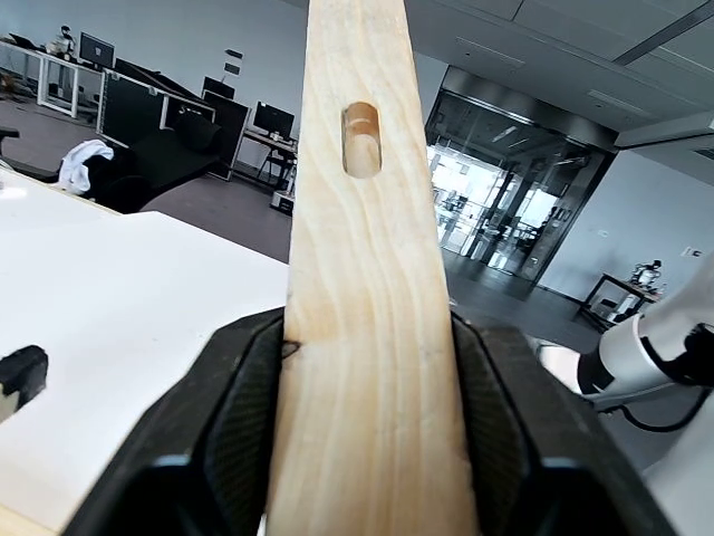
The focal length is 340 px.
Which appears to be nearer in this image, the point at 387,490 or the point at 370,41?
the point at 387,490

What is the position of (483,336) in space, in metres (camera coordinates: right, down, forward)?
(0.025, 0.009, 0.071)

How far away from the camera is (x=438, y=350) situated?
3.11 inches

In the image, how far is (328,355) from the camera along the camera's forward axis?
0.078 m

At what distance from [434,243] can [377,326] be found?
0.093 feet

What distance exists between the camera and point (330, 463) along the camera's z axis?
69 millimetres

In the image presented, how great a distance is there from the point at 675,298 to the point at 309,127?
35.7 cm

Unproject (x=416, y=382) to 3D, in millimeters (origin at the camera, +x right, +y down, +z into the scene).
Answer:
(12, 20, 76)

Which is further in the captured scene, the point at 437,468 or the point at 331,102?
the point at 331,102

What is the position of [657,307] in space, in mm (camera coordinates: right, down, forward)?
(272, 14, 313)

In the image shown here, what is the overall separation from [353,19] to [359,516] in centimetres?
14.9

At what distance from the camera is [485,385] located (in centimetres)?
6.3

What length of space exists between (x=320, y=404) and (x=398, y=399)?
1.7cm

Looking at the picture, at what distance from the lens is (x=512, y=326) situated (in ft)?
0.243

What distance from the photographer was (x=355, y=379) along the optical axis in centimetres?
7.6

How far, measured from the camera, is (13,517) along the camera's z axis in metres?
0.200

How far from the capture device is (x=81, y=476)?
23.8cm

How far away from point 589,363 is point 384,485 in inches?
14.20

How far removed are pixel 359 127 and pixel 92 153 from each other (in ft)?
5.363

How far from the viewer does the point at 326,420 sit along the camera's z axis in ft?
0.236

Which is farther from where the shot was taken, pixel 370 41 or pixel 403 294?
pixel 370 41

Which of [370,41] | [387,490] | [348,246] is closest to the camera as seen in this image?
[387,490]

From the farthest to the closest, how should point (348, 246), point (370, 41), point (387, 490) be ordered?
point (370, 41) → point (348, 246) → point (387, 490)
